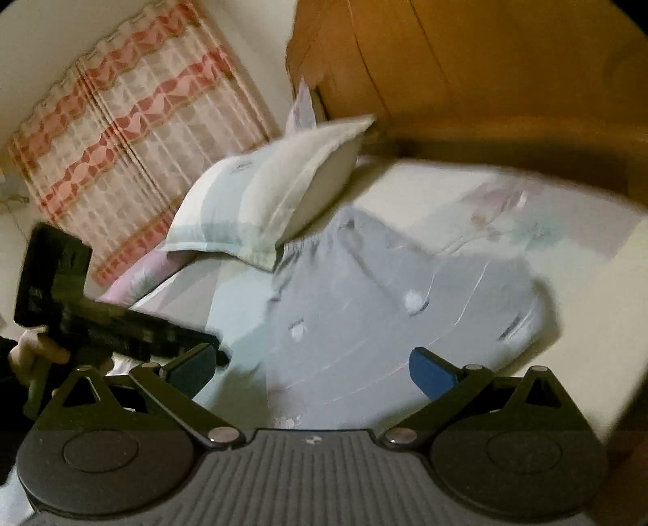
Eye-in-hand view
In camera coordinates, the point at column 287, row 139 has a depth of 22.5 inches.
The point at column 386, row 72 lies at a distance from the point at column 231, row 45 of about 92.0 inches.
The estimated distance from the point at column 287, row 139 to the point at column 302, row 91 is 22.9 inches.
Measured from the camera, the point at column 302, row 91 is 38.4 inches away.
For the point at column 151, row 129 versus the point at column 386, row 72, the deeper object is the point at column 151, row 129.
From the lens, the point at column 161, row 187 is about 90.3 inches away.
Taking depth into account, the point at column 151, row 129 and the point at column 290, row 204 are 94.1 inches apart.
